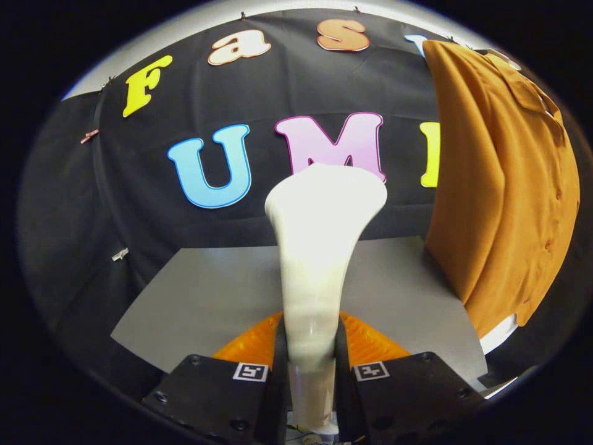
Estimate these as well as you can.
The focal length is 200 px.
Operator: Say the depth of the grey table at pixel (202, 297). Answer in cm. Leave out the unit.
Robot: 28.8
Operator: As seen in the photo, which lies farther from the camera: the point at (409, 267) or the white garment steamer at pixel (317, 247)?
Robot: point at (409, 267)
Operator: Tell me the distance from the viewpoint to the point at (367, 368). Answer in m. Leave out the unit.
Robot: 0.060
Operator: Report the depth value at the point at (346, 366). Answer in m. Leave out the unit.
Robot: 0.070
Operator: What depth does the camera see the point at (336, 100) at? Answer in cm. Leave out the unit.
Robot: 54.4
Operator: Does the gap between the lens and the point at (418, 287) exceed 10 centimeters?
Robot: yes
